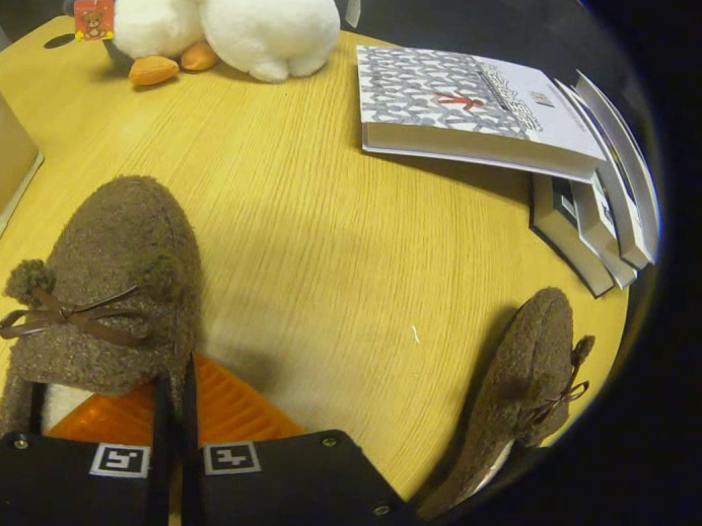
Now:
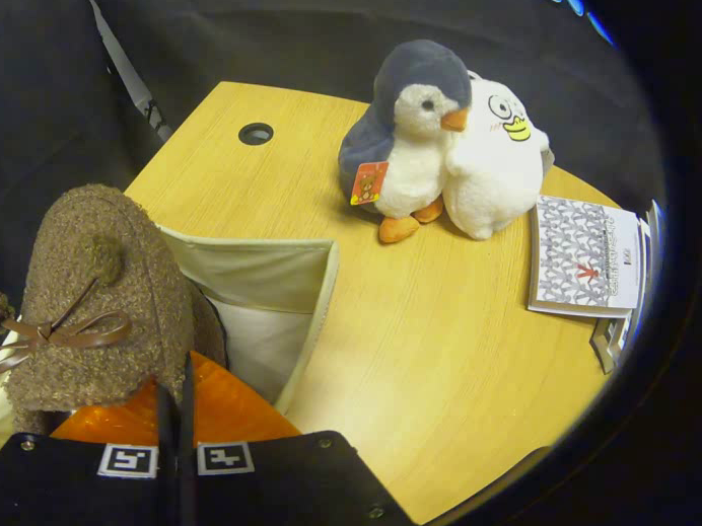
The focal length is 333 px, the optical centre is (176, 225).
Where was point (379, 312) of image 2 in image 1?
[115, 149]
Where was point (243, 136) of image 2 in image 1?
[48, 44]
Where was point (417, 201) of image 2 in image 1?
[154, 30]
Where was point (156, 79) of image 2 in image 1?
[12, 27]
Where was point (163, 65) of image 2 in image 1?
[17, 12]
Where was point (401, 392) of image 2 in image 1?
hidden
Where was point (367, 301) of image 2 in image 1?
[103, 140]
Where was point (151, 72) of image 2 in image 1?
[8, 21]
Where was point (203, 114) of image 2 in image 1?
[25, 37]
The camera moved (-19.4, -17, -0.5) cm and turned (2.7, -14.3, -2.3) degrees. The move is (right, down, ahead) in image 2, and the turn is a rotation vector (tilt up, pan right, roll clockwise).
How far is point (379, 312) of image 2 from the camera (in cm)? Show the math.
Match in image 1: (115, 149)
Lens distortion: too large to triangulate
Depth by eye ≈ 29.4 cm
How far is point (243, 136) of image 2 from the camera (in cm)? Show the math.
Match in image 1: (48, 44)
Lens distortion: too large to triangulate
Depth by eye ≈ 51.4 cm
